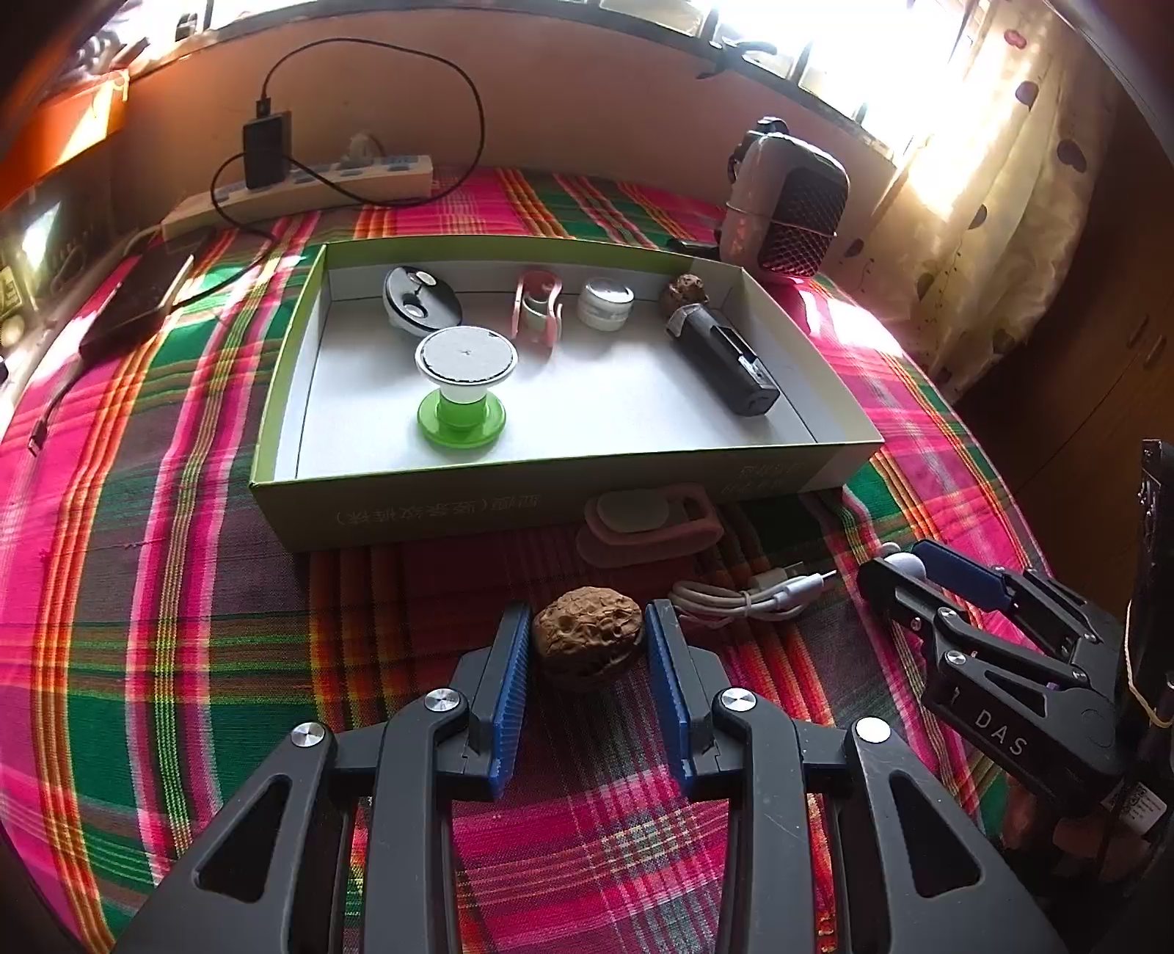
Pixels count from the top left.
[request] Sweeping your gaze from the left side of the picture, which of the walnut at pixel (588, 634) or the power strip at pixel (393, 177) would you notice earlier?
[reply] the power strip
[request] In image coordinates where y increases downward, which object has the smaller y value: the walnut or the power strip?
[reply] the power strip
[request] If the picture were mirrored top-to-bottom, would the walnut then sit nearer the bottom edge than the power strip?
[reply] no
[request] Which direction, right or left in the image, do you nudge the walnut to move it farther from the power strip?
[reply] right
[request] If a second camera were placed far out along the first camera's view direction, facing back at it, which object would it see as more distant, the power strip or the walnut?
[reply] the walnut
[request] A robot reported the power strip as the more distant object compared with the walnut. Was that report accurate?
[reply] yes
